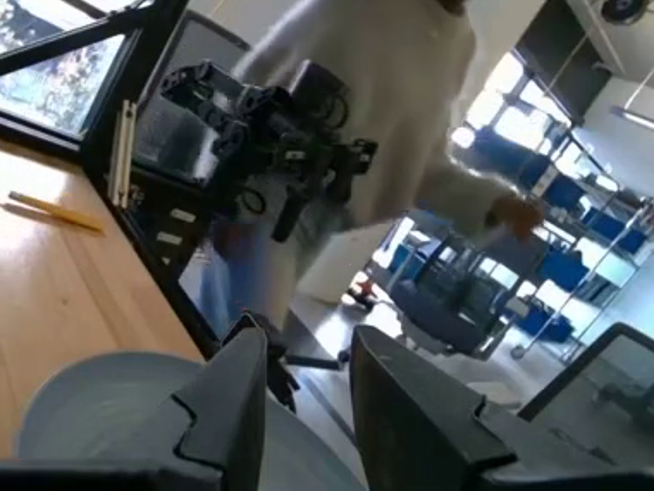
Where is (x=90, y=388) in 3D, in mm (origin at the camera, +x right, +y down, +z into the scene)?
(-151, 92, 337)

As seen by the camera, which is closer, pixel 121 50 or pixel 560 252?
pixel 121 50

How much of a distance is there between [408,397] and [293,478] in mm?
368

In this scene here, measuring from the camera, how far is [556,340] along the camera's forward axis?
184.37 inches

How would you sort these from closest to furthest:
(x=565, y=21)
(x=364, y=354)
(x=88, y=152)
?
1. (x=364, y=354)
2. (x=88, y=152)
3. (x=565, y=21)

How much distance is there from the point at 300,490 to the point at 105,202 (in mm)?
479

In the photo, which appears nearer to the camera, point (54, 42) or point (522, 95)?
point (54, 42)

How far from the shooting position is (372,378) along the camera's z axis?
0.085 metres

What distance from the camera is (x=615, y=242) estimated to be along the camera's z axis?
16.707 feet

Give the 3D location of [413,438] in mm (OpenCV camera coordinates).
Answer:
(10, 23, 69)

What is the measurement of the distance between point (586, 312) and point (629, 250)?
2.585 feet

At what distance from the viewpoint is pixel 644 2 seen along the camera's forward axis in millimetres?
4852

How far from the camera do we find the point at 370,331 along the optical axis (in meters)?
0.097

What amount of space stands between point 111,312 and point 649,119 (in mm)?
5824

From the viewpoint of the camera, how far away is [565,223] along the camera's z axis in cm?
476.1

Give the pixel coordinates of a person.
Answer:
(379, 90)

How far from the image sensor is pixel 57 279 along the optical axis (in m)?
0.456

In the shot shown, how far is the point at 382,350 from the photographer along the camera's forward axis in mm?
89
